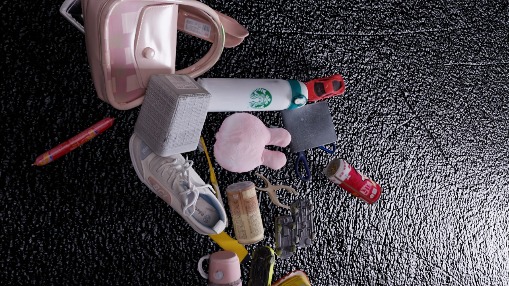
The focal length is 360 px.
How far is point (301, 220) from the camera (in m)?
0.781
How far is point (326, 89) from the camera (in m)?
0.799
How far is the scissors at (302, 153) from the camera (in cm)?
80.8
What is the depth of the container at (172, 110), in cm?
62.5
